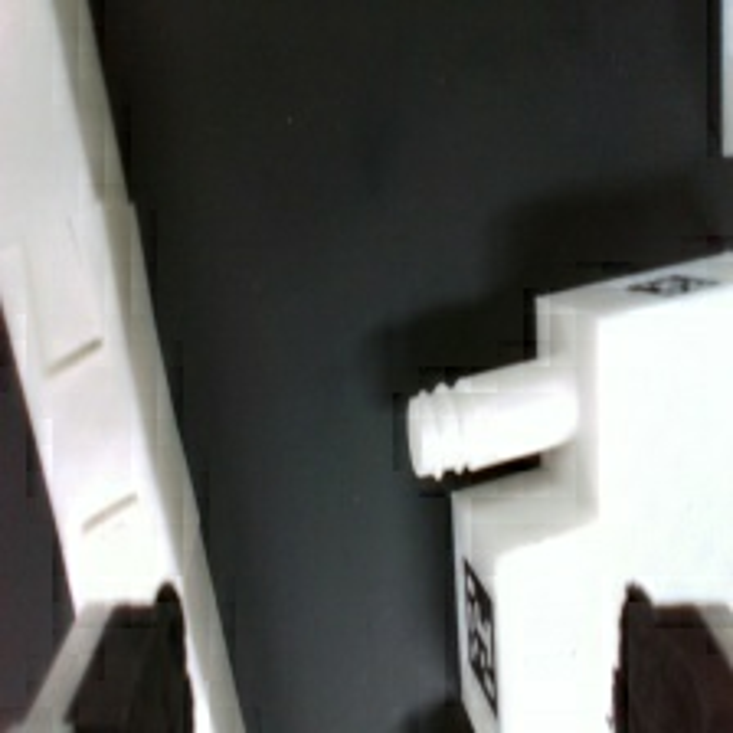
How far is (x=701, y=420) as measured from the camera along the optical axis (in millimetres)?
139

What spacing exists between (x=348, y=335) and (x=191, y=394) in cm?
4.4

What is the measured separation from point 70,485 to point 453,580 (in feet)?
0.347

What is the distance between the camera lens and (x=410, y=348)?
6.00 inches

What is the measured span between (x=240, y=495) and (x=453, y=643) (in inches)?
2.80

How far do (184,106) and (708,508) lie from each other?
153 mm

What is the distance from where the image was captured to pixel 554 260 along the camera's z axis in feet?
0.524

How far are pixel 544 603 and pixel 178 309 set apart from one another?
0.106 m

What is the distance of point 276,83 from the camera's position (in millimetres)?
139

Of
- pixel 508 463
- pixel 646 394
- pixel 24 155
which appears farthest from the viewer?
pixel 508 463

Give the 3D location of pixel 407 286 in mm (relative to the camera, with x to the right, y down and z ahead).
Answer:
(10, -12, 151)

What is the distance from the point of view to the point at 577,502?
0.472ft

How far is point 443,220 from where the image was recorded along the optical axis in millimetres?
151

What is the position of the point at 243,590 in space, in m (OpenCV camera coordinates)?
(-0.037, 0.037, 0.148)

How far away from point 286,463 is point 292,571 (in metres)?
0.018

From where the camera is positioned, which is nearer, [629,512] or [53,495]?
[53,495]

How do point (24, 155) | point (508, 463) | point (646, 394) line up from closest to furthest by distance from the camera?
point (24, 155), point (646, 394), point (508, 463)

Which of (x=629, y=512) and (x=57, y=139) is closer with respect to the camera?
(x=57, y=139)

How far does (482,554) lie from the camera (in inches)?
5.50

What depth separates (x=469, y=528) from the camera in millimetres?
147

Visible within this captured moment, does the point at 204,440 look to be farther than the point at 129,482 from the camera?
Yes

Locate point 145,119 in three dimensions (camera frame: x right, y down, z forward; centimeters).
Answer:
(-5.8, -3.5, 13.3)

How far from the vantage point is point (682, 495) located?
0.140m
